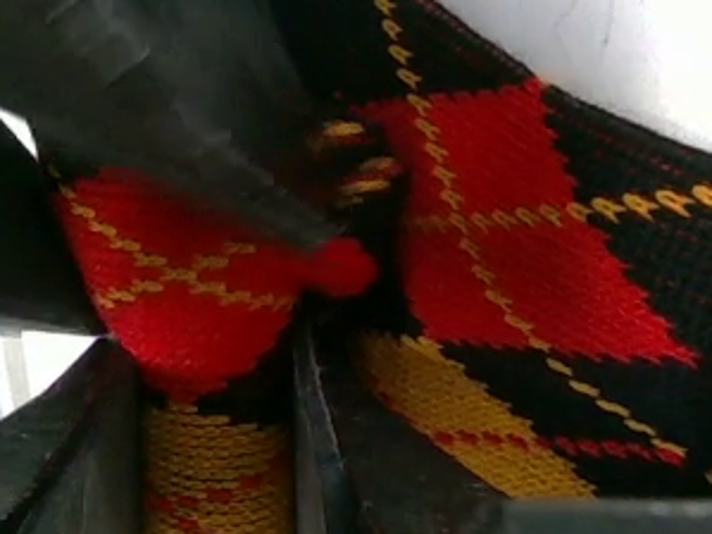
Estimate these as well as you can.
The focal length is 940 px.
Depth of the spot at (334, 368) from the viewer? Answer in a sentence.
In this image, the depth of the spot at (334, 368) is roughly 12.0 cm.

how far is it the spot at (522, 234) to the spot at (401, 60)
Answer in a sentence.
In the real scene, the spot at (522, 234) and the spot at (401, 60) are separated by 2.9 cm, point to point.

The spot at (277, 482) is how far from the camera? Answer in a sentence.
Measured from the camera, the spot at (277, 482) is 13.4 cm away.

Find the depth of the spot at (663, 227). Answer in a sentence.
The z-distance from the camera to the spot at (663, 227) is 10.9 cm.

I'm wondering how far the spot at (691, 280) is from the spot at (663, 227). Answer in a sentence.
The estimated distance from the spot at (691, 280) to the spot at (663, 227) is 0.6 cm.

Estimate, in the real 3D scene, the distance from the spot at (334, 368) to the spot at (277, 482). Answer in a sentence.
From the spot at (334, 368) to the spot at (277, 482) it is 2.4 cm.

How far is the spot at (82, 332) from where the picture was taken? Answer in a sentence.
In this image, the depth of the spot at (82, 332) is roughly 12.8 cm.

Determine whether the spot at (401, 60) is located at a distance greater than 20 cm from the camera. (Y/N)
N

